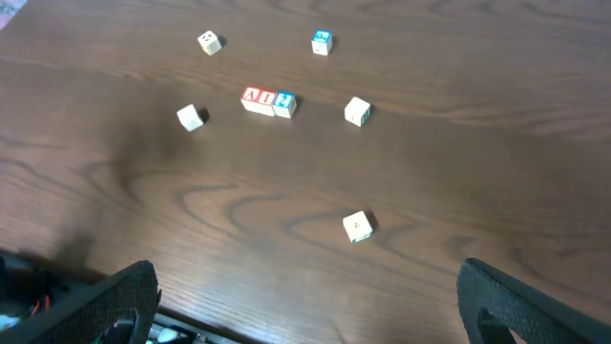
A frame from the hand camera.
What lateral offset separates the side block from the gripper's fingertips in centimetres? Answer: right 8.5
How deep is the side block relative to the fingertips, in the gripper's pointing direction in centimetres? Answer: 41.4
